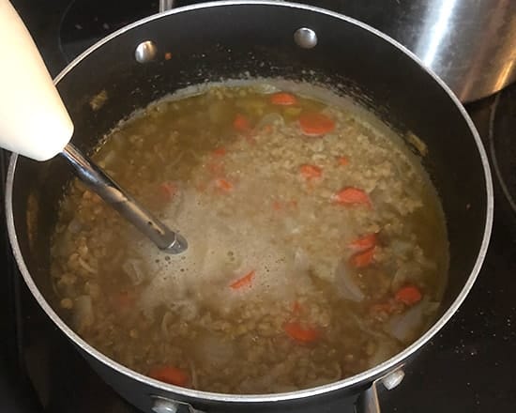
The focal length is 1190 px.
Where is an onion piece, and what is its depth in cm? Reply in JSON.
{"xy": [347, 283], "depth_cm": 63.8}
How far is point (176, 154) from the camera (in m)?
0.693
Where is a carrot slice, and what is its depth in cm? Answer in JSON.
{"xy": [170, 375], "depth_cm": 60.5}
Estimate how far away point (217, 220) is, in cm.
65.9
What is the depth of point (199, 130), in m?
0.705
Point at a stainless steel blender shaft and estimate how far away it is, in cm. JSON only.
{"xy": [123, 202], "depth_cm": 58.9}
